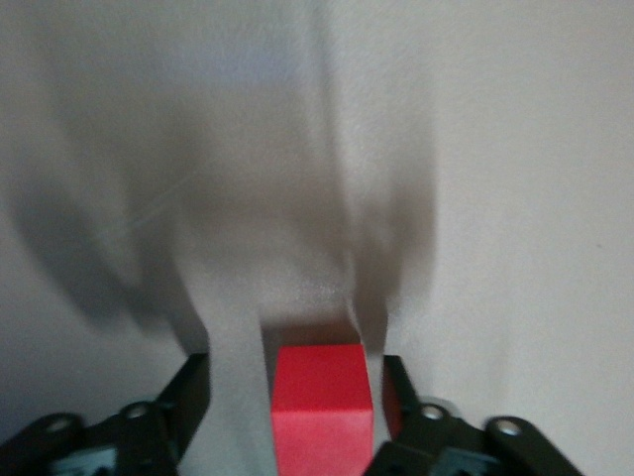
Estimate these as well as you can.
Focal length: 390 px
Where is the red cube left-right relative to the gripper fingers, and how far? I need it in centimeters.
Right 1.1 centimetres.
